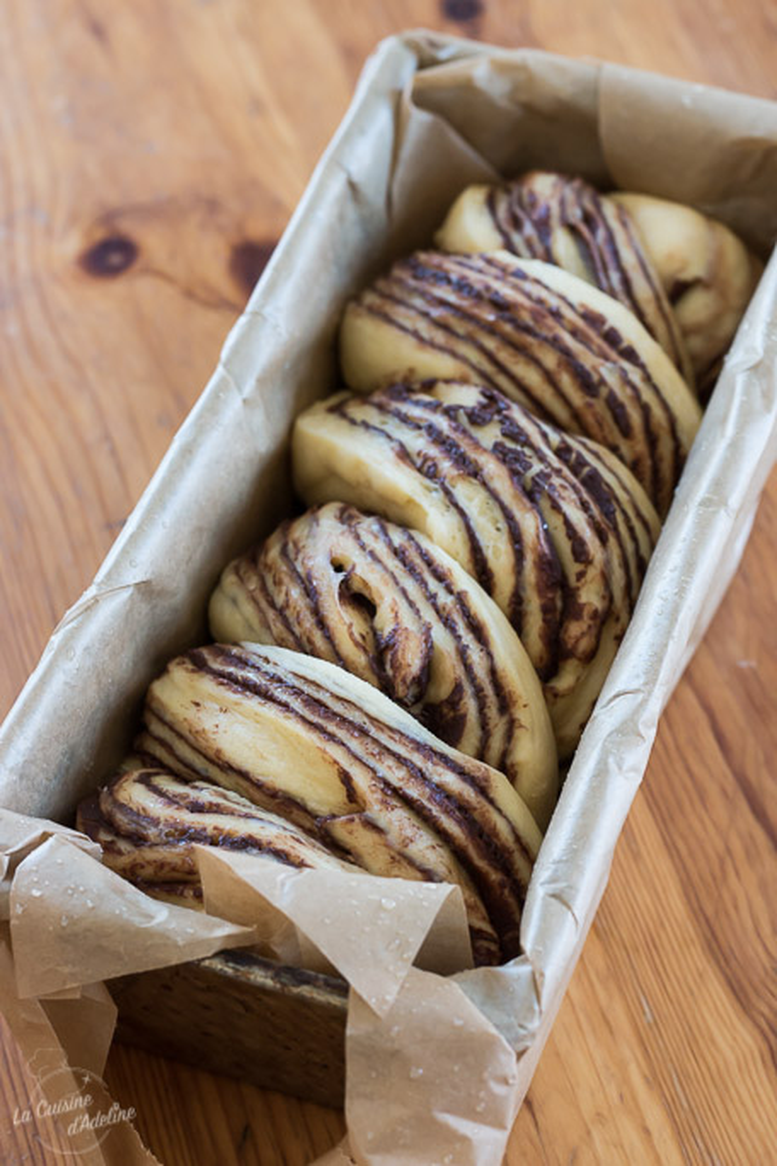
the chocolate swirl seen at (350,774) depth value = 51.5 cm.
